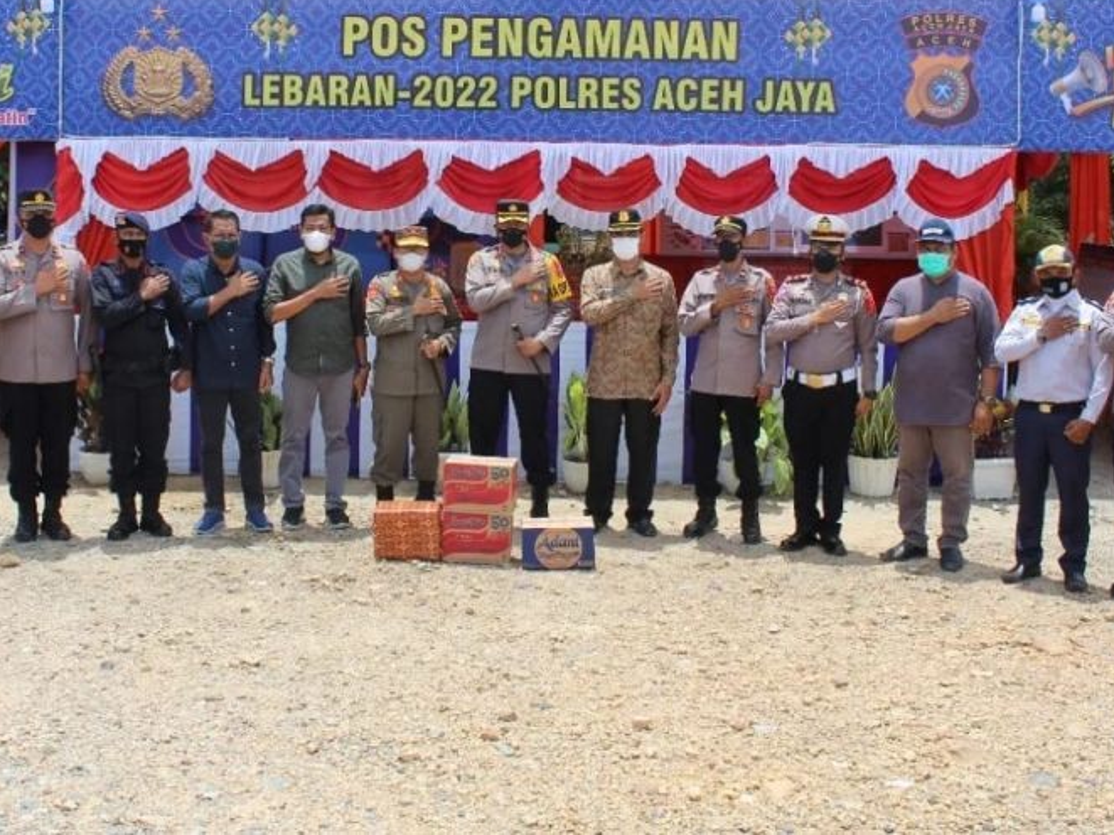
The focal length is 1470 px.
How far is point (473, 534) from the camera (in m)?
6.398
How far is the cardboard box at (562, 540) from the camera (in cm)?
626.6
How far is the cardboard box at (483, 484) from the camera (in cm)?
639.5
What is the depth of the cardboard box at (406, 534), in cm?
637.5
